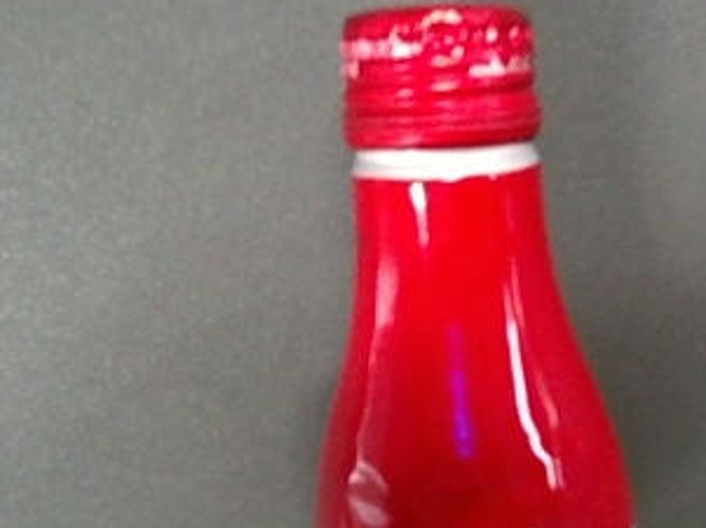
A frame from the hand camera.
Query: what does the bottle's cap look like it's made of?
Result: metal, by the look of it
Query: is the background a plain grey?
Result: yes, it's a plain grey.
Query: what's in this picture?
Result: it shows the upper part of a shiny red bottle with a worn red screw cap against a plain grey background.
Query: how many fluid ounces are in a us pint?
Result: 16 fluid ounces
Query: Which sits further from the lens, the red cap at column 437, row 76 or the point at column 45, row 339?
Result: point at column 45, row 339
